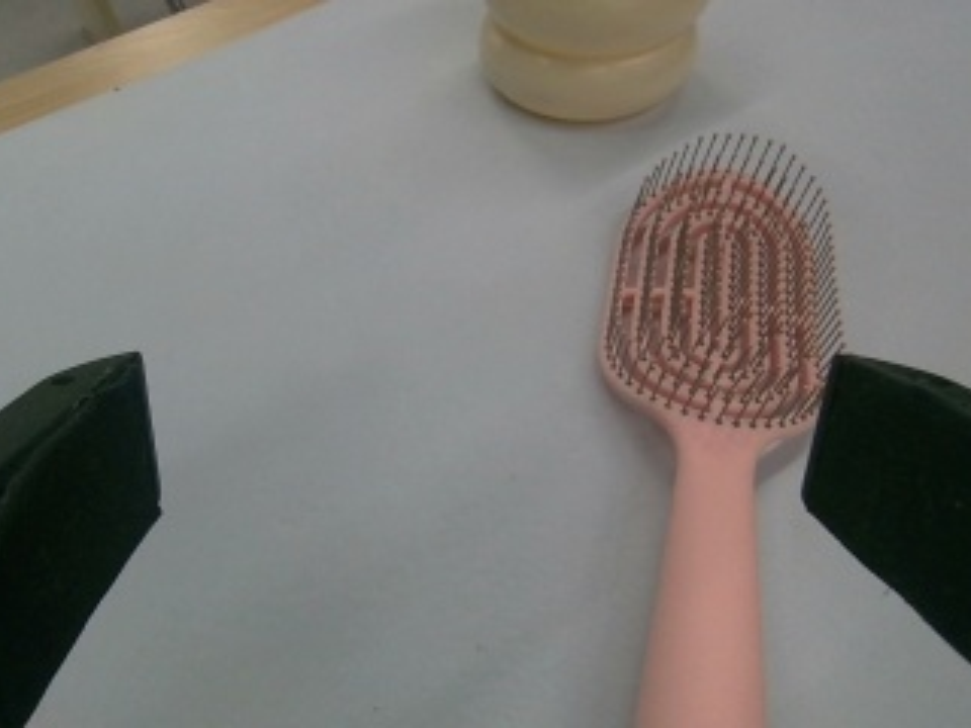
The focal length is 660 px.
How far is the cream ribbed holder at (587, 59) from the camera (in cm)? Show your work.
Actual size ≈ 9.4 cm
Edge pixels: (483, 60), (690, 60)
Size in the image = 690 − 483 = 207 px
Distance = focal length × actual size ÷ size in the image = 660 × 9.4 ÷ 207 = 30.0 cm
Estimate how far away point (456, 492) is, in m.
0.210
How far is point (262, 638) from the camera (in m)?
0.188
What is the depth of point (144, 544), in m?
0.206
